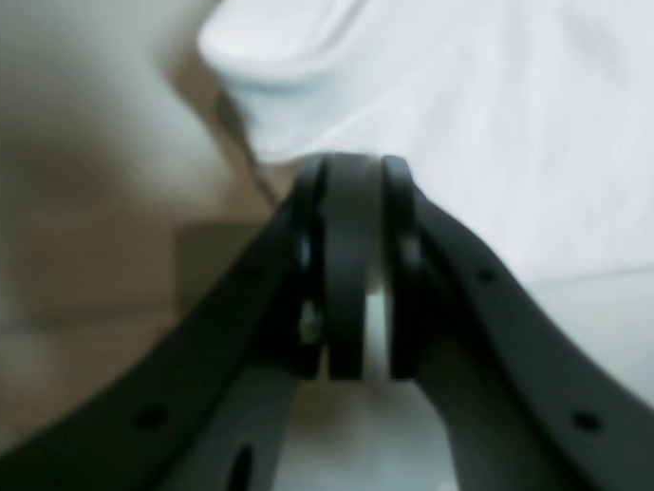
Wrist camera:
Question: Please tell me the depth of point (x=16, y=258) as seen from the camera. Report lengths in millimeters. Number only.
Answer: 159

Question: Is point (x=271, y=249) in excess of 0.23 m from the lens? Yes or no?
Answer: No.

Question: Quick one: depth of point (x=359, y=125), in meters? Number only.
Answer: 0.127

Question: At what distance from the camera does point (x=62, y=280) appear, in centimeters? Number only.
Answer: 15.9

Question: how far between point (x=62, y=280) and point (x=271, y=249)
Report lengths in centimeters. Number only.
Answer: 9.7

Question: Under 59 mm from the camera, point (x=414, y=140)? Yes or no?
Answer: No.

